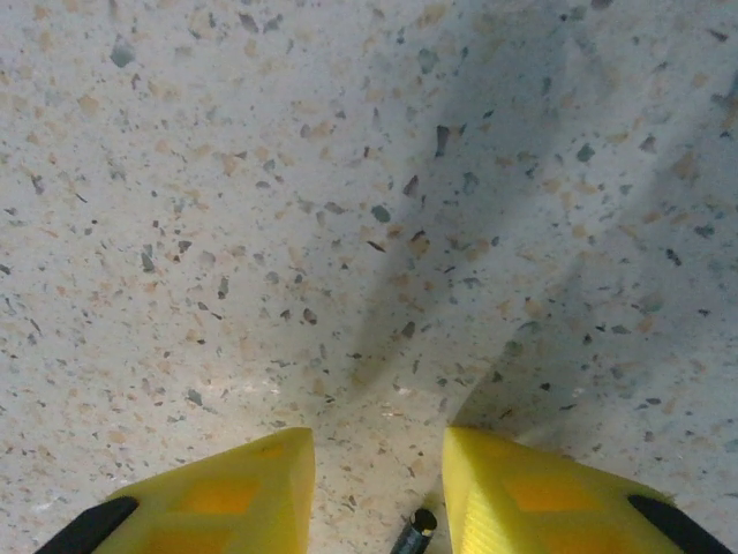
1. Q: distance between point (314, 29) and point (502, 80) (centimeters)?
3.0 centimeters
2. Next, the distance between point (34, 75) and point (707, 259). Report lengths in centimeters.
11.8 centimeters
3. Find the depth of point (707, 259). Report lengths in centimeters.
7.1 centimeters
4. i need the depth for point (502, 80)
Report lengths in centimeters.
6.7 centimeters
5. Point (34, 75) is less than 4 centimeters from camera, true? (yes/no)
No
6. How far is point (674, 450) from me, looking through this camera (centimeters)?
8.4 centimeters
